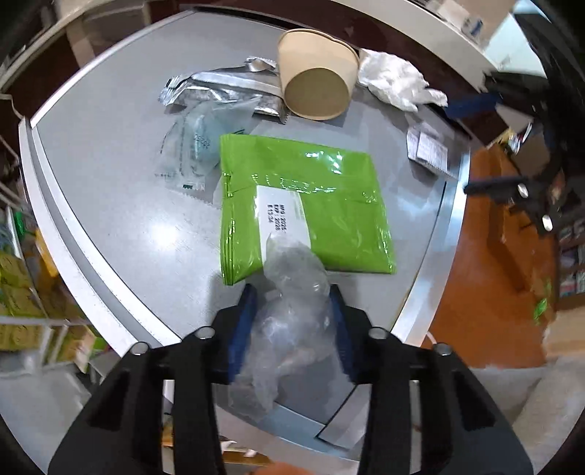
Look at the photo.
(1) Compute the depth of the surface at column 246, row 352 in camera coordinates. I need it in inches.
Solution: 3 in.
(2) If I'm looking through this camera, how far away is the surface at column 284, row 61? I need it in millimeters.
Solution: 140 mm.
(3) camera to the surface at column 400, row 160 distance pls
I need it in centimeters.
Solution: 18 cm.
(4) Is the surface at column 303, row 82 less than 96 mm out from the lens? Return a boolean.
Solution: False
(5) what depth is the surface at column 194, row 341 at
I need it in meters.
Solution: 0.07 m.
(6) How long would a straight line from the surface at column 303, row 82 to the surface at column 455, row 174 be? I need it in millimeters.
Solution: 179 mm.
